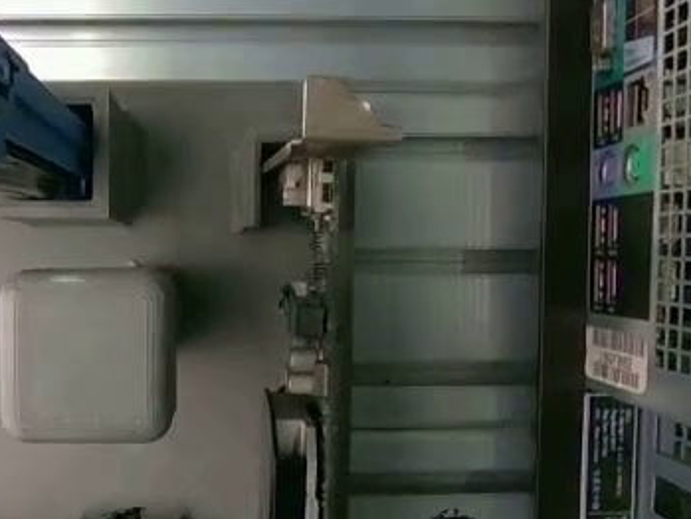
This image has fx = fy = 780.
The camera is separated from the point at (86, 147) by 22.4cm.
The z-distance from the camera to the point at (579, 343) is 27.3cm.
The z-distance from the camera to the point at (274, 58) is 27.3cm.
From where the picture was taken, the point at (68, 52) is about 26.3cm away.
